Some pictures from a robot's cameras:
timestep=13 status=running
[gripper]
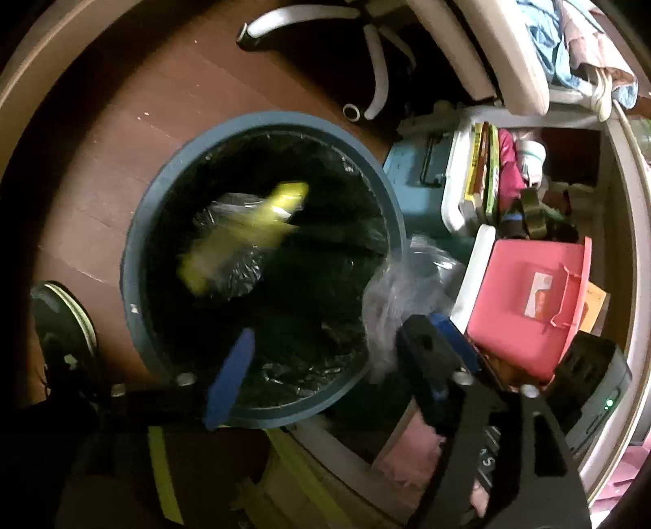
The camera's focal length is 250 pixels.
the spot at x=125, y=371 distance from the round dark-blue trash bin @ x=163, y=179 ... 17.1 in
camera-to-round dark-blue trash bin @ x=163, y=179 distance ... 4.5 in
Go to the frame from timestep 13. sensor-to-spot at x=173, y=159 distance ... 4.6 in
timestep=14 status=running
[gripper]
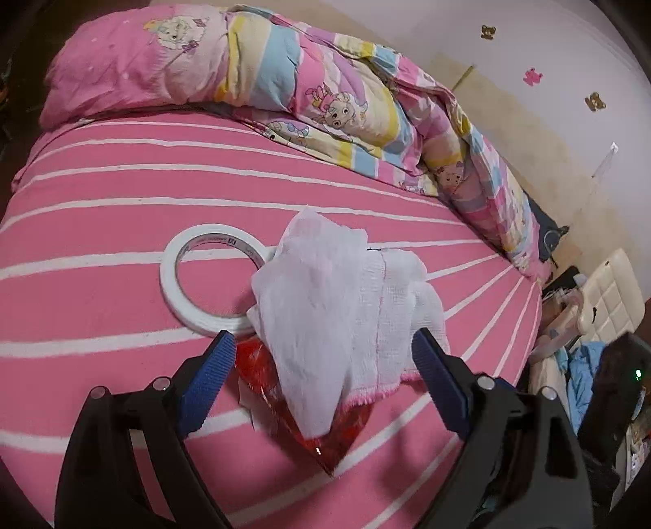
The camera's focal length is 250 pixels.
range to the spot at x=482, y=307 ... 16.2 in
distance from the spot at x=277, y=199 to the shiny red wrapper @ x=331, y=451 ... 10.6 in
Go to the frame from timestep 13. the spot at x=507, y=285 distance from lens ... 14.3 in
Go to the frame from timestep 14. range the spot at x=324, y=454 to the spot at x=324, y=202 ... 12.1 in
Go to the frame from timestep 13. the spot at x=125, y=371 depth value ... 13.0 in
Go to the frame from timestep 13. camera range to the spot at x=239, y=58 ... 14.4 in
